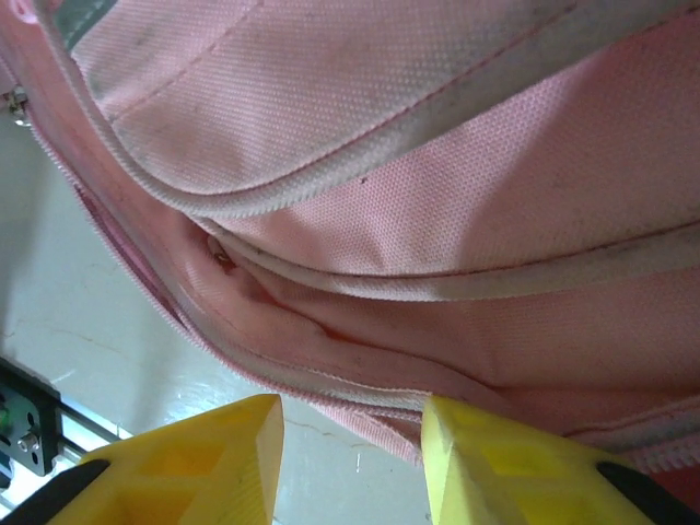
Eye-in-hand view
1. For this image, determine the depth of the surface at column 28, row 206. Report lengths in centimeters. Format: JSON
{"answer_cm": 23.9}
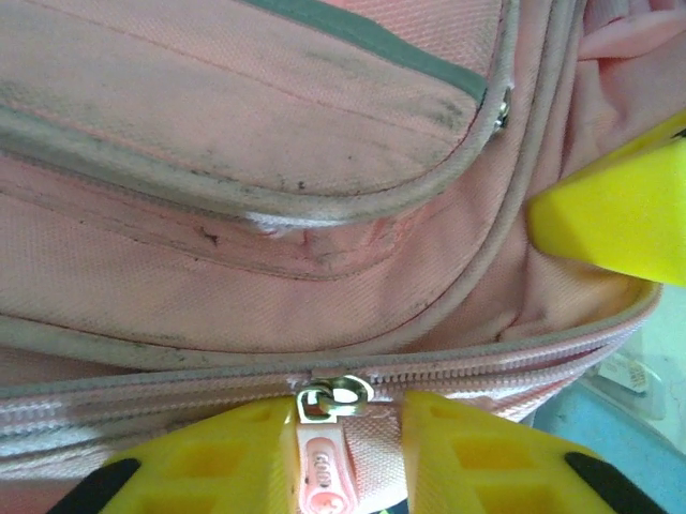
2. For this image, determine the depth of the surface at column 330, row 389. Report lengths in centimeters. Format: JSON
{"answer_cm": 8.2}
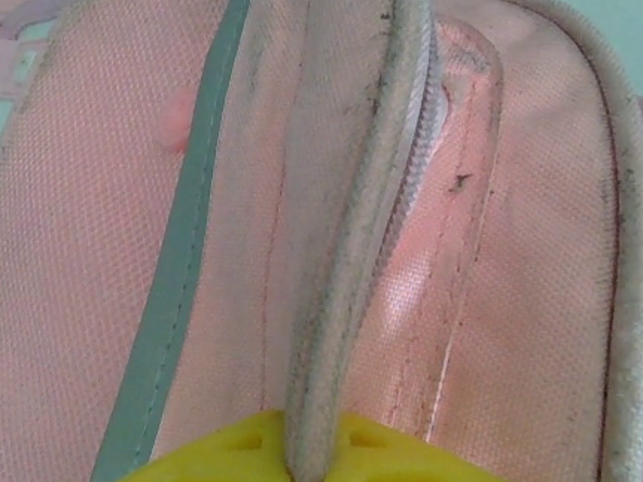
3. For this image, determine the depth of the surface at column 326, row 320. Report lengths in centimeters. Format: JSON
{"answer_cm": 7.6}
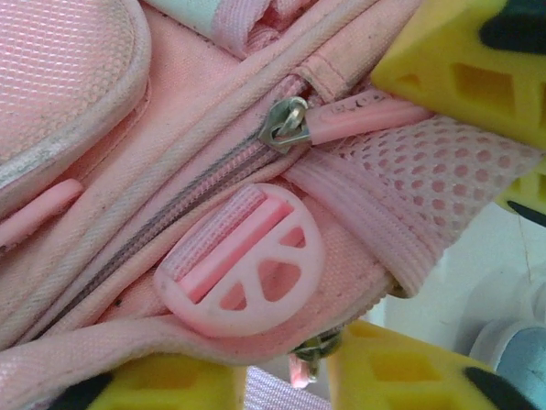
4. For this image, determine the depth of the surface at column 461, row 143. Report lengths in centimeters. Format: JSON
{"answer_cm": 6.2}
